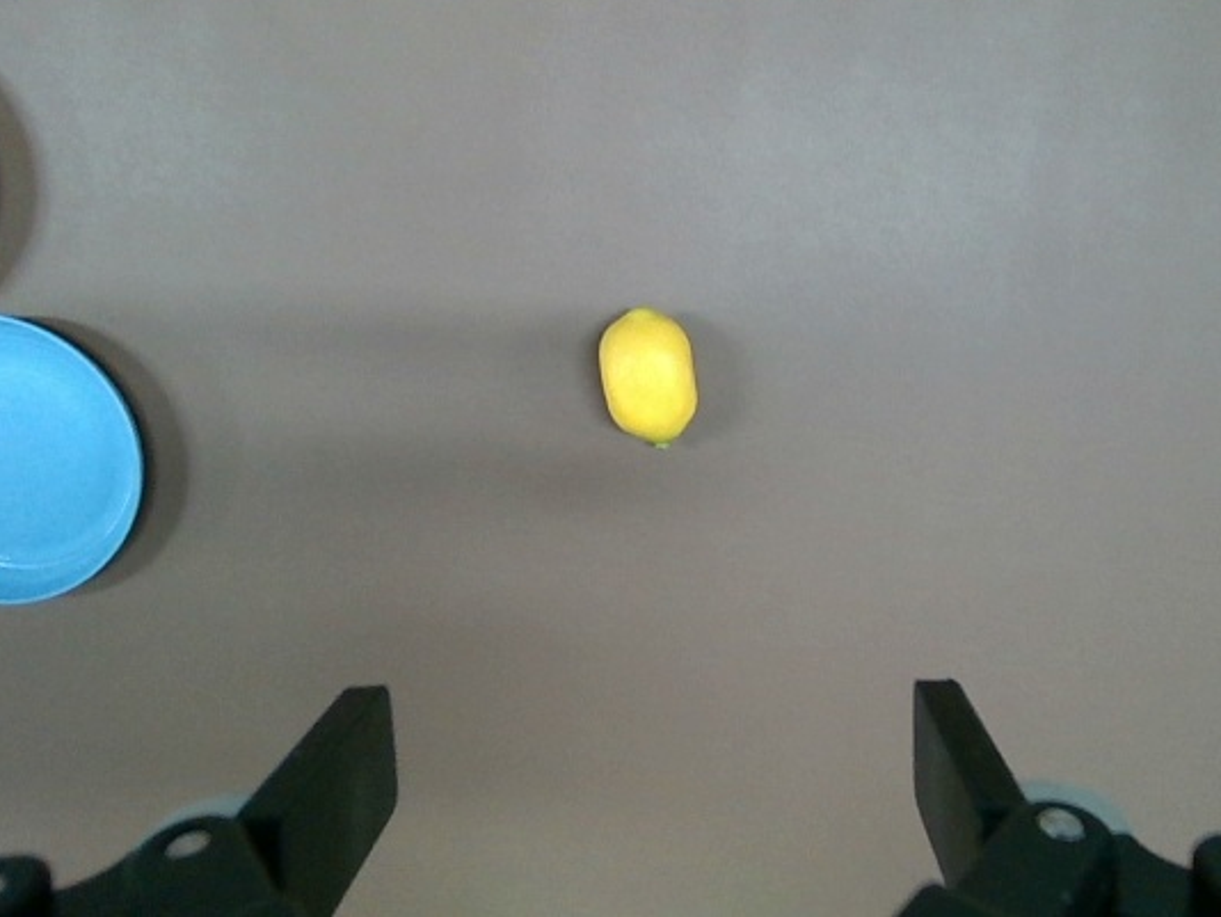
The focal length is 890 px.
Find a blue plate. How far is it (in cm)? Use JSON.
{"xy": [46, 460], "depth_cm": 59.4}
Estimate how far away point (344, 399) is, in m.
0.597
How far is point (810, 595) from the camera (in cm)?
61.6
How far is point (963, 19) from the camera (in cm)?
55.5
